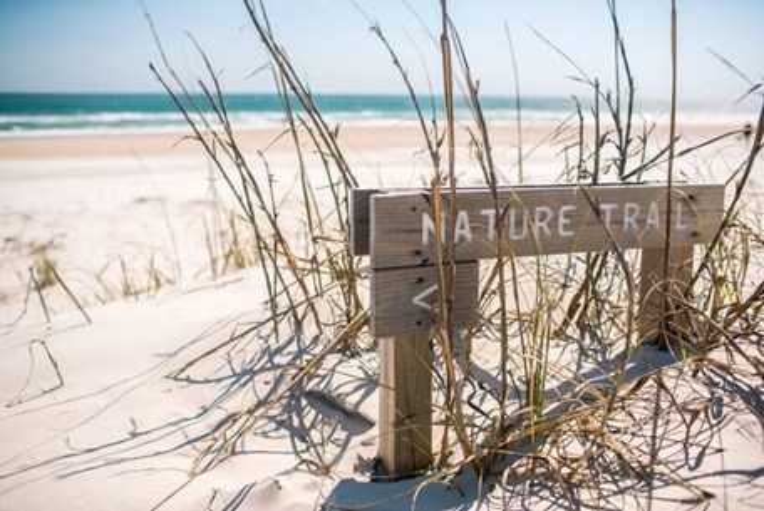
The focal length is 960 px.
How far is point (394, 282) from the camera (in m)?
1.780
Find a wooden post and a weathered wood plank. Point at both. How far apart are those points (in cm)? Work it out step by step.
Wooden post: pixel (406, 404), depth ≈ 185.9 cm
Weathered wood plank: pixel (540, 221), depth ≈ 192.8 cm
Offset in the image plane ≈ 45.0 cm
Depth offset = 192.8 − 185.9 = 6.9 cm
Distance = √(offset in the image plane² + depth offset²) = √(45.0² + 6.9²) = 45.5 cm
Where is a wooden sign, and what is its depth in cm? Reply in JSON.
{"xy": [491, 238], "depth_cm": 186.8}
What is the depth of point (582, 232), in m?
1.958
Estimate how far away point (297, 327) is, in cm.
252.1
